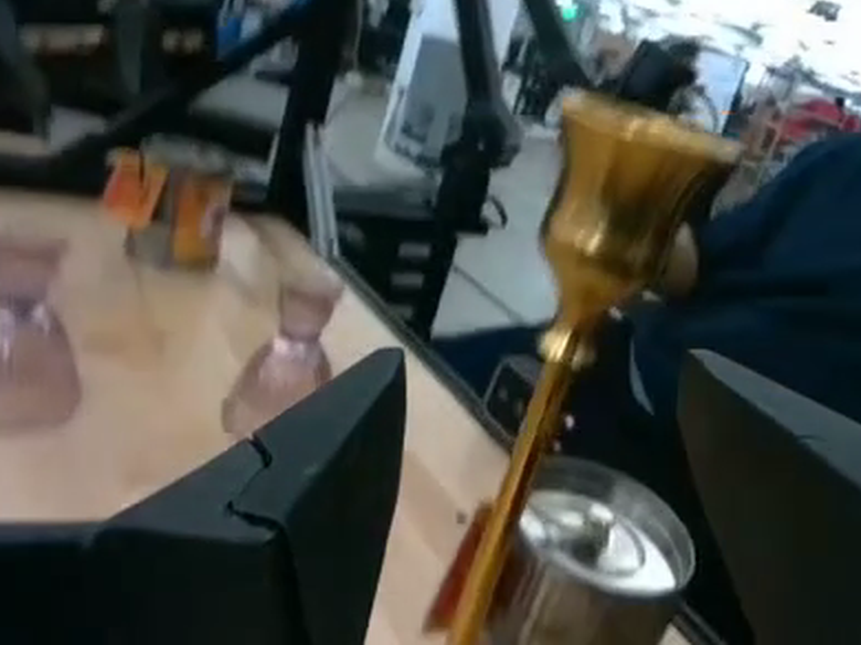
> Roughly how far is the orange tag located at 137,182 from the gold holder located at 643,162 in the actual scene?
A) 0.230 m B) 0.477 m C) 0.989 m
B
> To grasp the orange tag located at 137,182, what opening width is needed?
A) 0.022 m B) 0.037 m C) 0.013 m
B
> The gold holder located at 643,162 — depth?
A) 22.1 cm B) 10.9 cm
B
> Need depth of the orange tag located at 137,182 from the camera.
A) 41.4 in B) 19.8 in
B
